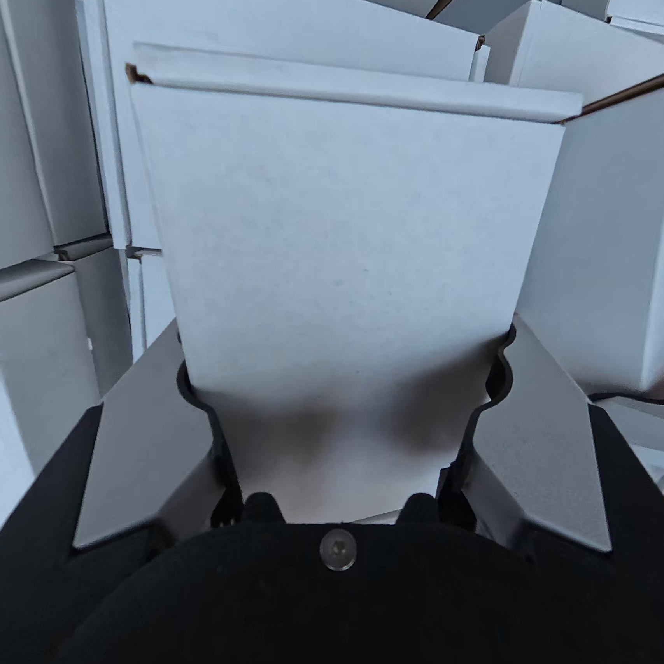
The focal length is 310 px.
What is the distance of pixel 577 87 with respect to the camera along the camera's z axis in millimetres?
147

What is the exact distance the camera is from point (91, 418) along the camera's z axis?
0.082 metres

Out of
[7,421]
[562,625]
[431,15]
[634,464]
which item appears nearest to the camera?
[562,625]

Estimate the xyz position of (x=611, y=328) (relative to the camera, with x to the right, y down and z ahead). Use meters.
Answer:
(0.098, -0.001, 0.104)

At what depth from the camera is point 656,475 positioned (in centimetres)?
11.8

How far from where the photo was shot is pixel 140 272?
0.149 m

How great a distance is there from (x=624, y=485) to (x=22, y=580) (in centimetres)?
10.9

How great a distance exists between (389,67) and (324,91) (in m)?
0.097

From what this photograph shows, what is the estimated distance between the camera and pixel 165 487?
2.55 inches

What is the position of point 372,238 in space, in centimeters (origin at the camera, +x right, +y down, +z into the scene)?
(1.1, -2.4, 8.0)

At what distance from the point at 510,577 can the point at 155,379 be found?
0.093 meters

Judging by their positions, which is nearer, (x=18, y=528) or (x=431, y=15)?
(x=18, y=528)

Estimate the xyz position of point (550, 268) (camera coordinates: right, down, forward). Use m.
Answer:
(0.086, -0.025, 0.118)

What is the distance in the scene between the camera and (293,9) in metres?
0.121

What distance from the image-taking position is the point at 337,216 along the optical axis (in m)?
0.076

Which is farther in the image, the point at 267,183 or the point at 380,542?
the point at 267,183

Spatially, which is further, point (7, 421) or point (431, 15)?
point (431, 15)

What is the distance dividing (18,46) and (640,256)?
0.218m

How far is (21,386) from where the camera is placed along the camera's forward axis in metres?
0.112

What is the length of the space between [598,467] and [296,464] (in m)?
0.084

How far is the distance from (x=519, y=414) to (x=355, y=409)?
48 millimetres

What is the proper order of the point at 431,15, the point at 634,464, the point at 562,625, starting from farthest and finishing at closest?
the point at 431,15 > the point at 634,464 > the point at 562,625

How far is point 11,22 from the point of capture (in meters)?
0.111
